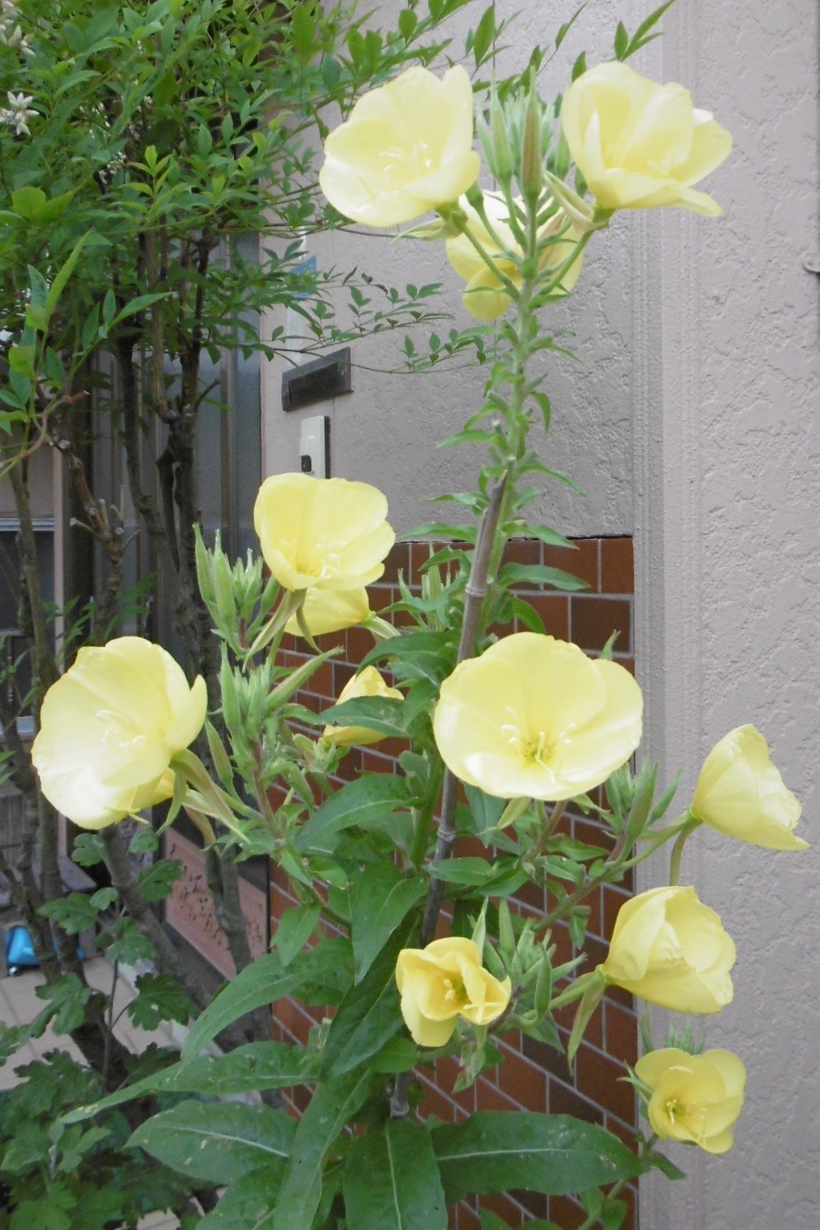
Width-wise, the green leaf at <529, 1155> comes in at 34 mm.
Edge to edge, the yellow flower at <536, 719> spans 72 mm.
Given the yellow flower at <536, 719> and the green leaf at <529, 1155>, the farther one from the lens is the green leaf.
